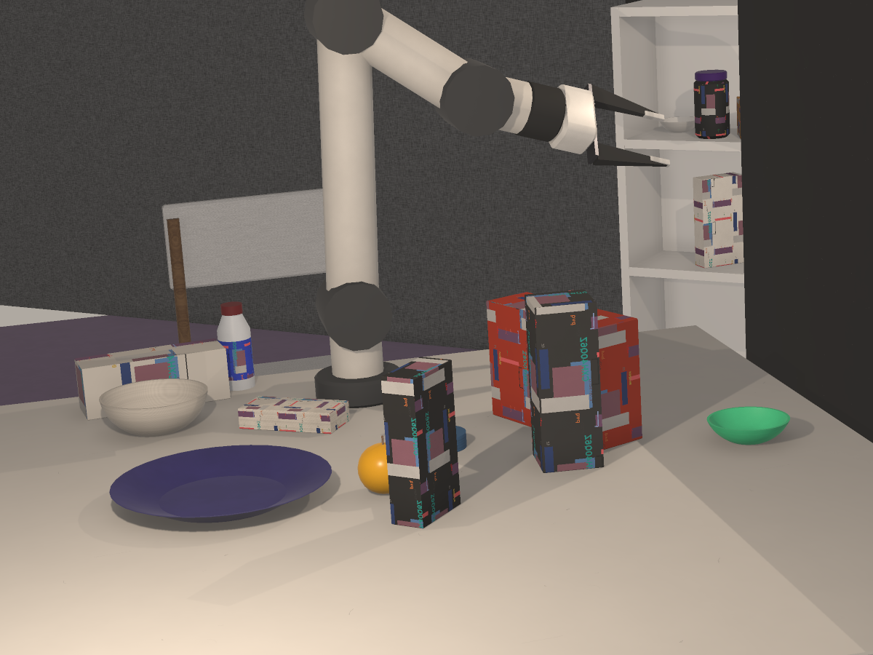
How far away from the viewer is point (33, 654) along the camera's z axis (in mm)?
1768

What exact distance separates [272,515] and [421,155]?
4.01 metres

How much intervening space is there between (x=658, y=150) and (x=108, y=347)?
317.6 cm

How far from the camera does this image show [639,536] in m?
1.97

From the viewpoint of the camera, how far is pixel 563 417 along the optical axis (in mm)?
2173

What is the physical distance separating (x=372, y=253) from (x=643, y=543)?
69.2 centimetres

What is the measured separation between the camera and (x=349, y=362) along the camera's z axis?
2.50 m

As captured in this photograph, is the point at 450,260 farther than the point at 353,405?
Yes

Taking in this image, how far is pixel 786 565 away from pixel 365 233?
0.83 metres

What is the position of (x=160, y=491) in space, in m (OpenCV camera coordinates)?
(-0.323, 0.192, 2.192)

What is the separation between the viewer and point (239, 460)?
7.422ft

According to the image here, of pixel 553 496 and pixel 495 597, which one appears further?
pixel 553 496

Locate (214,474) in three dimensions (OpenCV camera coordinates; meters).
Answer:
(-0.266, 0.176, 2.241)

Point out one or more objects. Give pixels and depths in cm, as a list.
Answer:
- box [152, 366]: 253.4 cm
- plate [220, 482]: 221.5 cm

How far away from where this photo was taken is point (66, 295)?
275.93 inches

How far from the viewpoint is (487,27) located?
19.026 feet

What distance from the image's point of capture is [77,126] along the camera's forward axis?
22.238ft

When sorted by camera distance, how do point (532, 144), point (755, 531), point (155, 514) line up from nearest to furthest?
1. point (755, 531)
2. point (155, 514)
3. point (532, 144)
